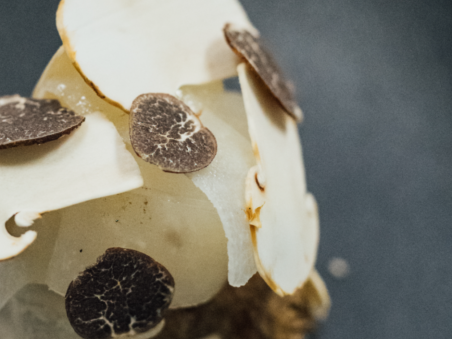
Q1. Estimate the distance that separates point (370, 306) and the round truffle slice @ (14, 122). Reply in plain English.
A1. The distance separating point (370, 306) and the round truffle slice @ (14, 122) is roughly 9.6 cm.

Q2. Estimate the distance that separates the thin shaved mushroom slice @ (17, 188) and the golden-edged mushroom slice @ (279, 190). Reply in plain English.
A2. The distance separating the thin shaved mushroom slice @ (17, 188) and the golden-edged mushroom slice @ (279, 190) is roughly 4.7 cm.

Q3. Estimate the distance that separates point (426, 212) and point (185, 137). Reply in plain English.
A3. The distance separating point (426, 212) and point (185, 137) is roughly 8.6 cm.

Q4. Would the thin shaved mushroom slice @ (17, 188) be more than 10 cm from the camera in this shot? Return a boolean.
A4. true

Q5. closest to cam between the round truffle slice @ (14, 122) and point (370, 306)? Reply in plain English.
A5. From the camera's viewpoint, the closer of the round truffle slice @ (14, 122) and point (370, 306) is the round truffle slice @ (14, 122).

Q6. Okay, point (426, 212) versus the golden-edged mushroom slice @ (279, 190): which one's closer to the camera? Reply in plain English.
A6. Of point (426, 212) and the golden-edged mushroom slice @ (279, 190), the camera is closer to the golden-edged mushroom slice @ (279, 190).

Q7. Find the depth of point (185, 137). Reply in plain English.
A7. The distance from the camera to point (185, 137) comes out to 19.2 cm.

Q8. Tell me if point (413, 251) is nearer to the camera than 30 cm. Return a boolean.
A8. true

